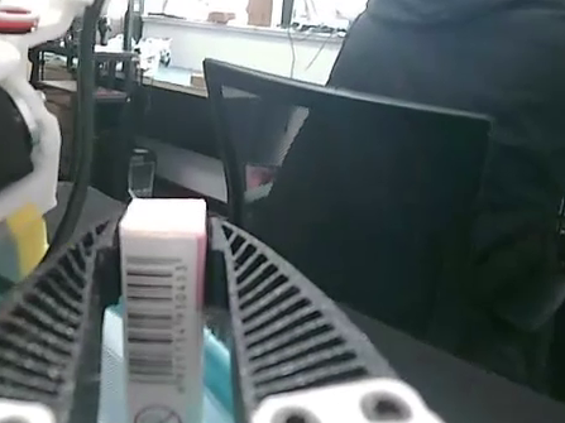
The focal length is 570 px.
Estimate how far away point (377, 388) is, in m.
0.078
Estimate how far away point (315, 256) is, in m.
0.755
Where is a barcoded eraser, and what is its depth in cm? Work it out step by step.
Position in the image: (162, 232)
Edge pixels: (124, 321), (202, 321)
Size in pixels = 202 − 124 = 78 px
Physical size ≈ 1.7 cm
Distance from the camera = focal length × physical size ÷ size in pixels = 570 × 1.7 ÷ 78 = 12.4 cm
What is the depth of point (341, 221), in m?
0.730
